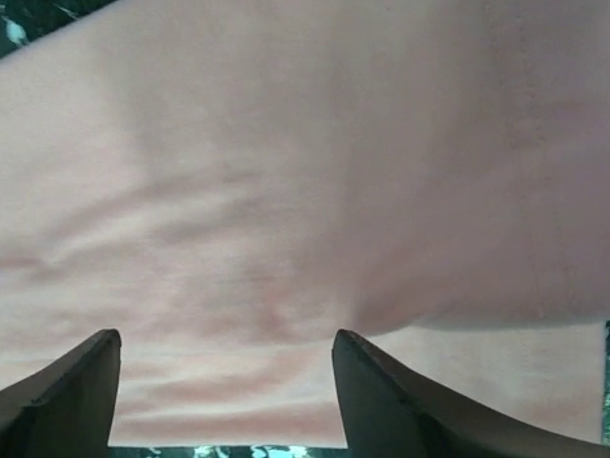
Input: How far in front of the tool tip does the pink cloth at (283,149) sit along the gripper's axis, ignoring sideways offset?
Output: 5.4 centimetres
Input: Align with the pink cloth: left or right?
Output: right
